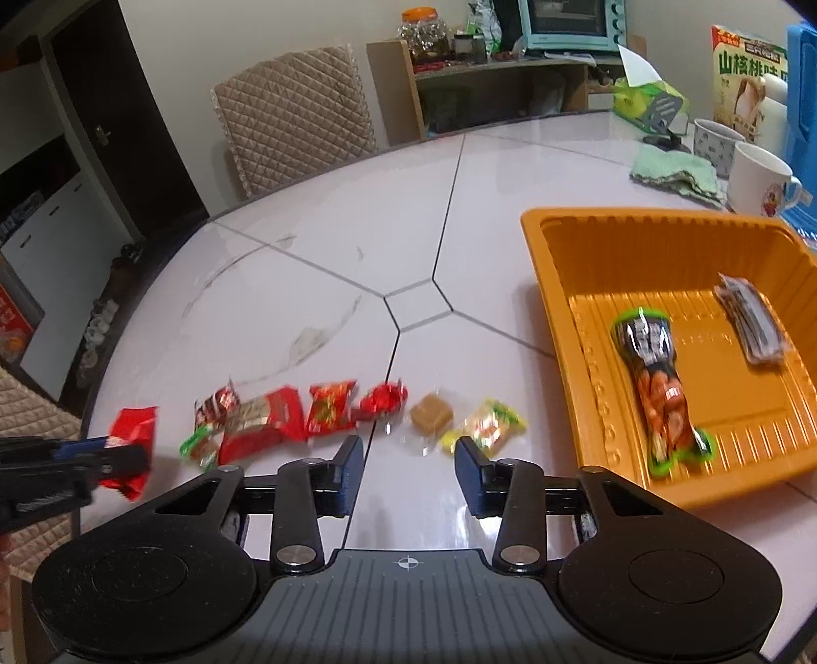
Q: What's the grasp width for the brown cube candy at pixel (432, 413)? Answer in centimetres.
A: 2.4
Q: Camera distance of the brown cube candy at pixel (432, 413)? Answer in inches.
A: 8.9
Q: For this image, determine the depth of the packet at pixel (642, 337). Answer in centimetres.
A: 21.8
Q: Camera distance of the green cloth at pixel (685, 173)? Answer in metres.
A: 0.333
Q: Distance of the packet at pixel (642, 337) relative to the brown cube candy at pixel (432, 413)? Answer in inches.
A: 5.8
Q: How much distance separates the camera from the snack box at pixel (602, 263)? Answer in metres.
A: 0.258
